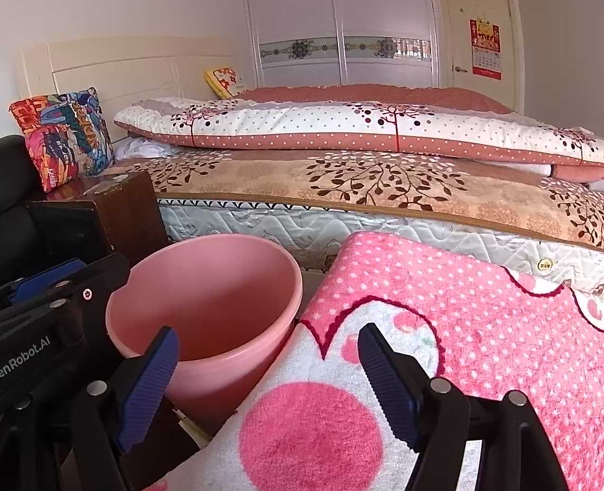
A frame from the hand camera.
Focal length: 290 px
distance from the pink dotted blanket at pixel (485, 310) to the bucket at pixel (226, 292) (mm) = 347
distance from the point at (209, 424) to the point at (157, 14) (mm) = 1914
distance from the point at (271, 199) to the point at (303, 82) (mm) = 2443
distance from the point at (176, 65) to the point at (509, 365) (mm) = 1883
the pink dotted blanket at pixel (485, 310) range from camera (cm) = 28.4
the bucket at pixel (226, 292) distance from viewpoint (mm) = 409
